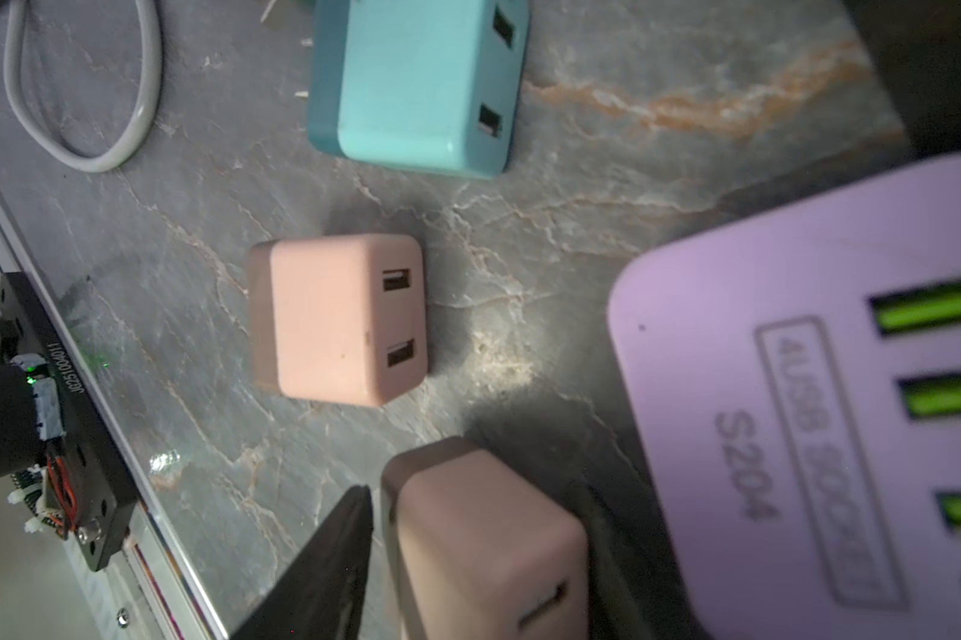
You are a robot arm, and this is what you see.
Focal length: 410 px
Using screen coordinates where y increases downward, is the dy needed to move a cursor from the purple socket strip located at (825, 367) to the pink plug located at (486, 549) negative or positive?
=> Positive
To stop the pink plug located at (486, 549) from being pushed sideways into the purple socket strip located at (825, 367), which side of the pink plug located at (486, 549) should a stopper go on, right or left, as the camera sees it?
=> Right
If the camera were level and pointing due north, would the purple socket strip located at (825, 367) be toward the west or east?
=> East
